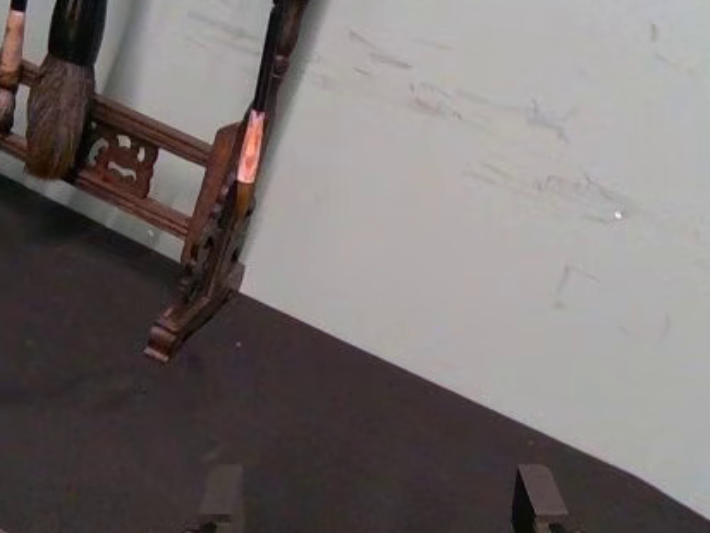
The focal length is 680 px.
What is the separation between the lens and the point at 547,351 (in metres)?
0.405

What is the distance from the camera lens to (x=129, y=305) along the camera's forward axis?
0.396m

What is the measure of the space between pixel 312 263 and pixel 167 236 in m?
0.105

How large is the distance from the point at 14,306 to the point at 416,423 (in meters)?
0.231

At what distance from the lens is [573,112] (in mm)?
356

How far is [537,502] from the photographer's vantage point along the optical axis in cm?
14.9

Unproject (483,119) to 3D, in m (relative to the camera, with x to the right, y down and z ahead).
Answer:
(0.070, -0.080, 0.370)

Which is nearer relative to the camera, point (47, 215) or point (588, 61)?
point (588, 61)

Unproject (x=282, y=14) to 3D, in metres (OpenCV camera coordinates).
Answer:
(-0.034, -0.120, 0.323)

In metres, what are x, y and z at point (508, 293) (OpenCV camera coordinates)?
(0.090, 0.016, 0.399)

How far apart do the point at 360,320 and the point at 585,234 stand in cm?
14.7

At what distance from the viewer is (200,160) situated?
14.53 inches

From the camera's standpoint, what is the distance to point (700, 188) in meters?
0.351

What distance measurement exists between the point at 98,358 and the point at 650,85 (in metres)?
0.314

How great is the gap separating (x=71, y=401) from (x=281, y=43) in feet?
0.651

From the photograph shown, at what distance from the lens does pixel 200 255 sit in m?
0.355

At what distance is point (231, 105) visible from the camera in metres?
0.409

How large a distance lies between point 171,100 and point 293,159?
0.282ft

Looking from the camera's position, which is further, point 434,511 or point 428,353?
point 428,353

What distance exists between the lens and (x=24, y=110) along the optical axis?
0.423 meters
